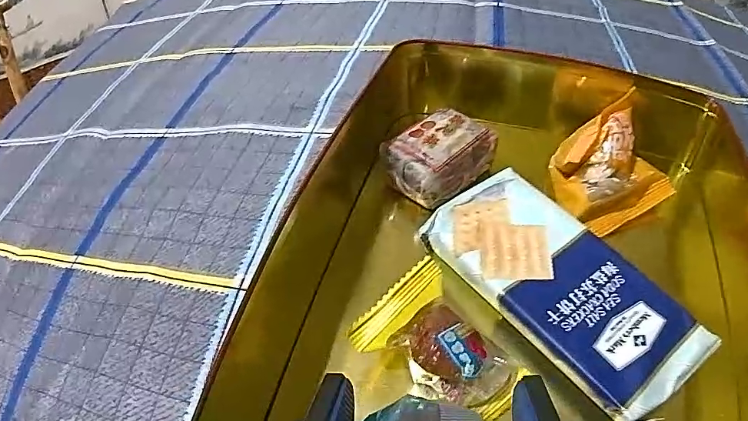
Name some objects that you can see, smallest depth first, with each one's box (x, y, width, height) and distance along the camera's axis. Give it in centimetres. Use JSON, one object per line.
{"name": "red white wrapped snack", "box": [388, 301, 126, 106], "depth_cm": 14.6}
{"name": "yellow clear snack package", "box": [348, 257, 174, 164], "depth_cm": 14.6}
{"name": "orange snack package", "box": [549, 91, 126, 145], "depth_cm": 19.8}
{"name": "red white wrapped snack", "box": [382, 109, 115, 100], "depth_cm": 20.2}

